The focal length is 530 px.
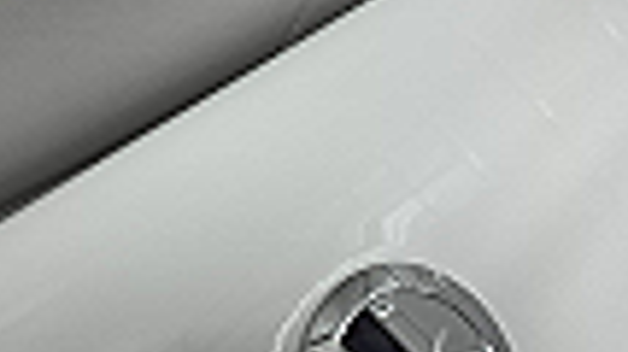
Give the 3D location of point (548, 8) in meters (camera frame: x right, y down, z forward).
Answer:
(0.103, -0.073, 0.235)

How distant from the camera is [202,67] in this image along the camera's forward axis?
0.509ft

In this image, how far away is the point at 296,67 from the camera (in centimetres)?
16.0

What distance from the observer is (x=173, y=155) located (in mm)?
133

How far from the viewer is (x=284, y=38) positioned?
185 mm

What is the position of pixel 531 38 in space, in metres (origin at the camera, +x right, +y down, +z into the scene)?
(0.095, -0.060, 0.233)

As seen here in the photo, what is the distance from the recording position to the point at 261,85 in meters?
0.152

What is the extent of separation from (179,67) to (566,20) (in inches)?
7.22

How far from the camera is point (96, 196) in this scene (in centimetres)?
12.1

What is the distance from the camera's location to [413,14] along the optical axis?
0.622 ft

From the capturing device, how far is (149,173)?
129mm

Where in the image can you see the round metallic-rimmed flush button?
[407, 349]
